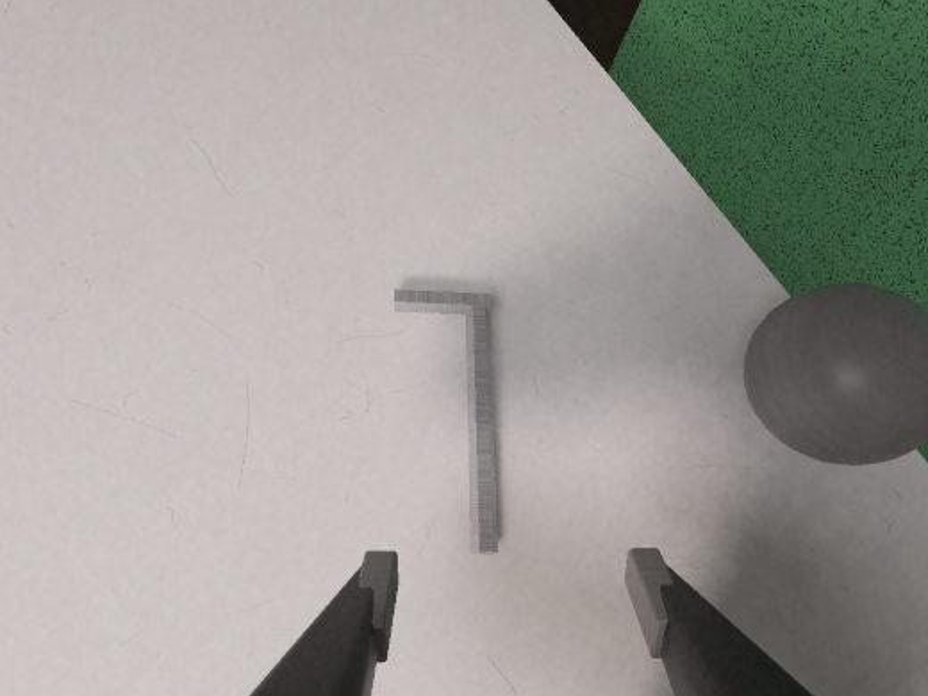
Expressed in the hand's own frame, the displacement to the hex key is 1 cm to the left, 1 cm up and 6 cm forward.
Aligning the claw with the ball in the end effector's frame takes 9 cm to the right and 3 cm up.
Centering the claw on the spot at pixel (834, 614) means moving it 11 cm to the right and 6 cm down.
